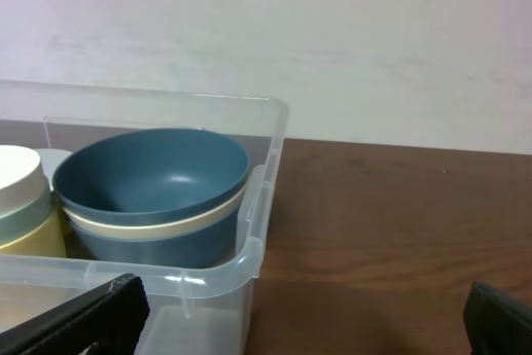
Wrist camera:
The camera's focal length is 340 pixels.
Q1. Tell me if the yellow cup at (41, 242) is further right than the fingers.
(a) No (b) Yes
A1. a

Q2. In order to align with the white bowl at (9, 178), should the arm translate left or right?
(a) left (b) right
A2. a

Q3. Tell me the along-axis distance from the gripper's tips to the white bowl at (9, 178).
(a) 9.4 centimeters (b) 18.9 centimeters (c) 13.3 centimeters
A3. c

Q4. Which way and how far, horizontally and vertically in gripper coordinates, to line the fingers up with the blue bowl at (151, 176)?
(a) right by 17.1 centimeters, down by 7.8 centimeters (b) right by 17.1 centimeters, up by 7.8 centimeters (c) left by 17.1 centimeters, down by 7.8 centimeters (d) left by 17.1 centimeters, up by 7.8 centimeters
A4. c

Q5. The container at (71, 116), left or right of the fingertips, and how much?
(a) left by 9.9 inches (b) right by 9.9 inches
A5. a

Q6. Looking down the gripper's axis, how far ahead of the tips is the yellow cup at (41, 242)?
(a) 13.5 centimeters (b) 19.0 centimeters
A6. a

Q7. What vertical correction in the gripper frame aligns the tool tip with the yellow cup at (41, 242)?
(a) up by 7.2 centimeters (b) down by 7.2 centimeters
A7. b

